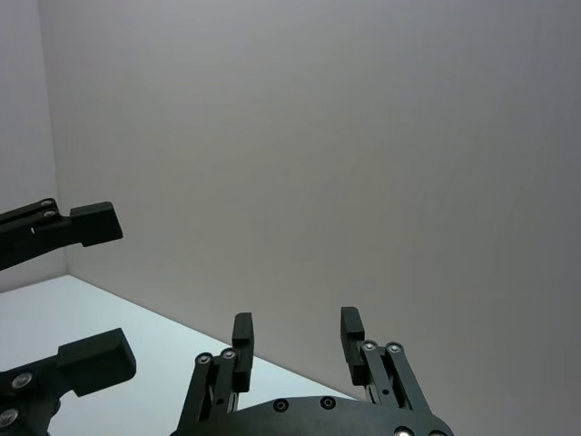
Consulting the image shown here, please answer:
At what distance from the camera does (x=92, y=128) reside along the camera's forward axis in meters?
0.722

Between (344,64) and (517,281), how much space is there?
34.2 centimetres

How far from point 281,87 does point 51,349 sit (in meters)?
0.574

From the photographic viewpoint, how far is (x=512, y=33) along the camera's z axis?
0.379 metres

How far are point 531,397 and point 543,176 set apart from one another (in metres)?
0.257

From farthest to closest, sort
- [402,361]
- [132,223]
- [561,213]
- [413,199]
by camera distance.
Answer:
[132,223] → [413,199] → [561,213] → [402,361]

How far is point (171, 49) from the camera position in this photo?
1.912 ft

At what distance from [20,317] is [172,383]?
0.365 m

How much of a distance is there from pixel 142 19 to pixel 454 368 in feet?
2.348

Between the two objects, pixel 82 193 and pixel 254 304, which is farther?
pixel 82 193

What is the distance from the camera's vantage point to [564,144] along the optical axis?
0.371 meters

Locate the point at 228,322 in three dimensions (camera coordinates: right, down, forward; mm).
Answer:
(-114, 186, 633)

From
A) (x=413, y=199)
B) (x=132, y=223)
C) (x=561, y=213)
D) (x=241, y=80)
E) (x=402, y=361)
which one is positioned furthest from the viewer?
(x=132, y=223)

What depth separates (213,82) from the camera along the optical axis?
563mm

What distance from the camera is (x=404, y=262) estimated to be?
1.537 feet

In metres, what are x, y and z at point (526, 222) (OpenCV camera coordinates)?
(0.262, 0.006, 0.395)

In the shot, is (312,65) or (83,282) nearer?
(312,65)

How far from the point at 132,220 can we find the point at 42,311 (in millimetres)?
247

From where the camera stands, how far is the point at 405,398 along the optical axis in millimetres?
120

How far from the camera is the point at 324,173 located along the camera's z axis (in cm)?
50.8

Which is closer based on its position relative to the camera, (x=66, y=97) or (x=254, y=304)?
(x=254, y=304)

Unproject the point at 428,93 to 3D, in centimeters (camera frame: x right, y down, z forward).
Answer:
(16.5, -15.0, 42.7)

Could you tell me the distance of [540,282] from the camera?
0.396 meters
